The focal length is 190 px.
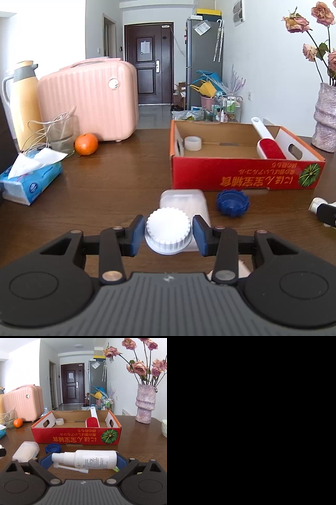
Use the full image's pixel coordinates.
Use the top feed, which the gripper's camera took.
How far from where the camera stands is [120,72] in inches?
17.94

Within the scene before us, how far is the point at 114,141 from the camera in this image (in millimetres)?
575

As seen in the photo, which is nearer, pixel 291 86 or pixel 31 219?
pixel 31 219

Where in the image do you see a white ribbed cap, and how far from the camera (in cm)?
(168,234), 13.7 cm

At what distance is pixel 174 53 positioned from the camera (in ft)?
13.358

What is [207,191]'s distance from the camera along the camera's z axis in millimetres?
352

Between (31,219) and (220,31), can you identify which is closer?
(31,219)

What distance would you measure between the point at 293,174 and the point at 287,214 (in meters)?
0.088

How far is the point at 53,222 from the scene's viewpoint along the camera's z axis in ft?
0.909

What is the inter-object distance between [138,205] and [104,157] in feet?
0.716

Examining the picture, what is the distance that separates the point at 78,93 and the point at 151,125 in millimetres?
2833

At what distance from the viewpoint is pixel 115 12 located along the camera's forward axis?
3.092 meters

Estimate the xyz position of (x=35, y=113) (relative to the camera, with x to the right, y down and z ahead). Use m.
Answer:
(-0.444, -0.185, 0.517)

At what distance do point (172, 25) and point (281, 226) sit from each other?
4.876 metres

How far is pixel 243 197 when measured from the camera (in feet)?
1.003

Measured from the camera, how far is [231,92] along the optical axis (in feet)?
7.076

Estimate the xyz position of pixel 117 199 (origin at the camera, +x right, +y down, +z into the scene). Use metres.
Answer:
(-0.091, 0.056, 0.336)

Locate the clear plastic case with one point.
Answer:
(184, 202)

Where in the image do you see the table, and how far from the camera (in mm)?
(108,186), 371 mm
